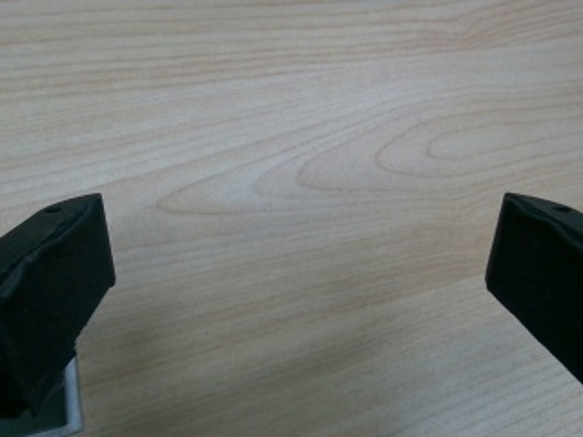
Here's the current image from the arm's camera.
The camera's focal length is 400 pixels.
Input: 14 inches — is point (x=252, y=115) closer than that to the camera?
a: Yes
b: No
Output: a
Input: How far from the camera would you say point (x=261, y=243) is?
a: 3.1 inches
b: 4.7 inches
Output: b
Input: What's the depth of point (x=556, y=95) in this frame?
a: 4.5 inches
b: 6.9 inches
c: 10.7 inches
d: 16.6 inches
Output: b
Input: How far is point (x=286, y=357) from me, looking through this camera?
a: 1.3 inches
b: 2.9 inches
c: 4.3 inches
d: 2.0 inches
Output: c
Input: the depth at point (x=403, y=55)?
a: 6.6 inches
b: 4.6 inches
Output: a
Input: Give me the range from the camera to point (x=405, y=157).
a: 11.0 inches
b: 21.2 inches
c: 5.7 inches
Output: c
